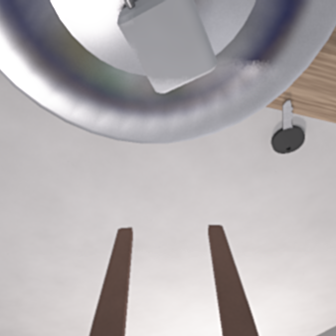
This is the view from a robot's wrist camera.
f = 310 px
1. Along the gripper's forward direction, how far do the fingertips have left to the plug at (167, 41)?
0.092 meters
